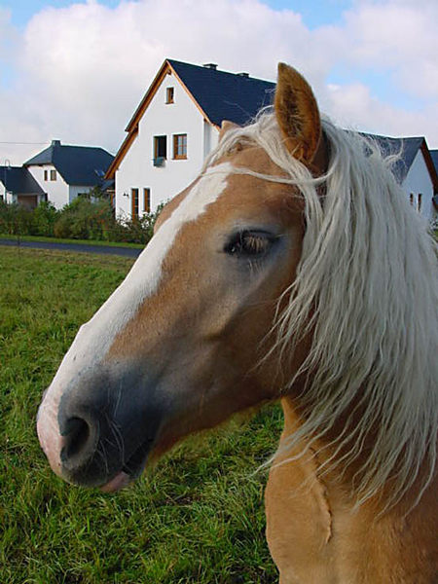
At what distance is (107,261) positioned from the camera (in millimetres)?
14898

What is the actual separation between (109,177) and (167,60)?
921cm

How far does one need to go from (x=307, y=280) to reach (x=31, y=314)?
241 inches

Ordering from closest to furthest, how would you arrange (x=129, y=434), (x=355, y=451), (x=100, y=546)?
(x=129, y=434)
(x=355, y=451)
(x=100, y=546)

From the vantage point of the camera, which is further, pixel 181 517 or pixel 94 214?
pixel 94 214

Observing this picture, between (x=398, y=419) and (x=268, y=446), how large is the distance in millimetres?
2463

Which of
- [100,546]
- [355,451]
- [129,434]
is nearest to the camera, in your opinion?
[129,434]

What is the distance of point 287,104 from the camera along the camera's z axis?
153 cm

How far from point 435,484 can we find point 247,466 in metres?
2.11

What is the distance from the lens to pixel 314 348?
152cm

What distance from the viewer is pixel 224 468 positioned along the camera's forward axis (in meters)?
3.68

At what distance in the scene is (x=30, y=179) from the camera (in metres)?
52.8

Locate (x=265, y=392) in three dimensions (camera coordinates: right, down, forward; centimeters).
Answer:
(13, 27, 157)

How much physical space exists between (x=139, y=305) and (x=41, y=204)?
32.2m

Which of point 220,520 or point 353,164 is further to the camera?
point 220,520

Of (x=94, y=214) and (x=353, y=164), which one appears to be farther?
(x=94, y=214)

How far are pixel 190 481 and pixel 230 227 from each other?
98.5 inches

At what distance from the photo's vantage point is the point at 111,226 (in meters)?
25.0

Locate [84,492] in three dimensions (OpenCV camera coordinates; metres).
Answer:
(-0.77, 1.14, 3.30)

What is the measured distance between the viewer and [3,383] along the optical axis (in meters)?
4.95

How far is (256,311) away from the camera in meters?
1.47

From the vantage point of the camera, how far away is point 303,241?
1500mm

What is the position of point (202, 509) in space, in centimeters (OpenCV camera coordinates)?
(-9, 121, 321)
